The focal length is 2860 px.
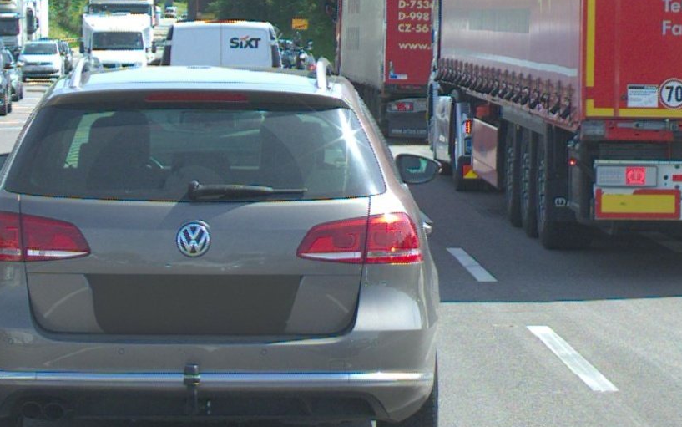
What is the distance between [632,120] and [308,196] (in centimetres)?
920

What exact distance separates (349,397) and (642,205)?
951 centimetres

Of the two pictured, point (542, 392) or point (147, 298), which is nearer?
point (147, 298)

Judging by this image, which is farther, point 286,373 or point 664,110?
point 664,110

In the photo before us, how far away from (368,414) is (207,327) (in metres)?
0.60

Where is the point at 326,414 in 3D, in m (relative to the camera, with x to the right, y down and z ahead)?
(-0.05, 0.65, 9.34)

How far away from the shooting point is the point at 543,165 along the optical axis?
2407cm

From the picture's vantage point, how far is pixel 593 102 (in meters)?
19.4

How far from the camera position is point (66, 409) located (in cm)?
943

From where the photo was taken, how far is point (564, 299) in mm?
18081

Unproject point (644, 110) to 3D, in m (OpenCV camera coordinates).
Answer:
(1.95, -0.66, 18.44)

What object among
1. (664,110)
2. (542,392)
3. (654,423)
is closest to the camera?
(654,423)

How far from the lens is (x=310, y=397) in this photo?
9.36 meters

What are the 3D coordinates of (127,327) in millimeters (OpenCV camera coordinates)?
(-697, 371, 9343)

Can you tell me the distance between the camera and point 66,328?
9.43 metres

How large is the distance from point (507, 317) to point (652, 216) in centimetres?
244

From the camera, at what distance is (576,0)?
20.8 m

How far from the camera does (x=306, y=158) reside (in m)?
9.63

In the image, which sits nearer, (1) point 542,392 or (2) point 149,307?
(2) point 149,307

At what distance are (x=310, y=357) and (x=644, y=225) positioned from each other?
959cm

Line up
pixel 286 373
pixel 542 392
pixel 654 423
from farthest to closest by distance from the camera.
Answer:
pixel 542 392 → pixel 654 423 → pixel 286 373

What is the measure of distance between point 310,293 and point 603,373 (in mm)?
4406

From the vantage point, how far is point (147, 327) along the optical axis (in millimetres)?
9413
